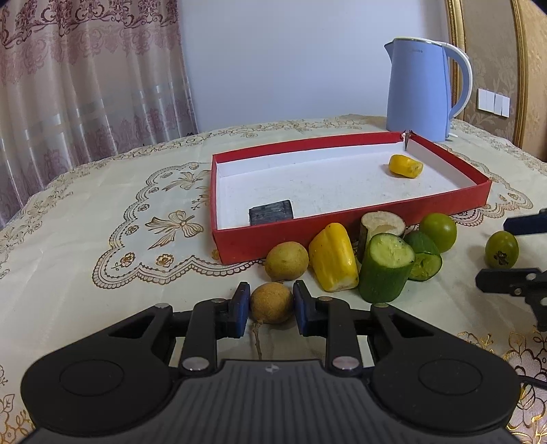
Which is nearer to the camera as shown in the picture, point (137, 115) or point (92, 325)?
point (92, 325)

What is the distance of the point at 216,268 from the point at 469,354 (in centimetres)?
18.0

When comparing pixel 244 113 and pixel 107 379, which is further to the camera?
pixel 244 113

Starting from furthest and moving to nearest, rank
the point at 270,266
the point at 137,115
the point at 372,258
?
the point at 137,115
the point at 270,266
the point at 372,258

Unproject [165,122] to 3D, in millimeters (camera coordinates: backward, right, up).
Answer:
(-1109, -523, 516)

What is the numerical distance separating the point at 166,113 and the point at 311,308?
1282 millimetres

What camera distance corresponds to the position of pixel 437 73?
376 mm

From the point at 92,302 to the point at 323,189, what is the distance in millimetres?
264

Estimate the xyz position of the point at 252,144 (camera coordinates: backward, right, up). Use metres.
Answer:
(-0.461, -0.036, 0.153)

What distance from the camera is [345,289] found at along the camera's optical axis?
0.17 meters

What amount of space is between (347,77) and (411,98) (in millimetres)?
727

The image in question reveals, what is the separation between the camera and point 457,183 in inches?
10.85

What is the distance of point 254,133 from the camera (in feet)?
1.74

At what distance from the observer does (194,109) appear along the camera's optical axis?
4.016 feet

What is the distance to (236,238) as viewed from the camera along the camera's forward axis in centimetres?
18.6

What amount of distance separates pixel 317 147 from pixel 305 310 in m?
0.29

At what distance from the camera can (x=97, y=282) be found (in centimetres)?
19.1

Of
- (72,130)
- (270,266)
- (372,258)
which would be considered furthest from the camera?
(72,130)

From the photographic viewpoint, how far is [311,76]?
3.419 ft

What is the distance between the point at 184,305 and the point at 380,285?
134 millimetres

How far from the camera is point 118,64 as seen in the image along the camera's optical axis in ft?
2.37

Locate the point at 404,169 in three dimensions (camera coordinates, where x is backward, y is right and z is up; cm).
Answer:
(-29.2, 17.0, 7.4)

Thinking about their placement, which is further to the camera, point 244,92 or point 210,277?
point 244,92
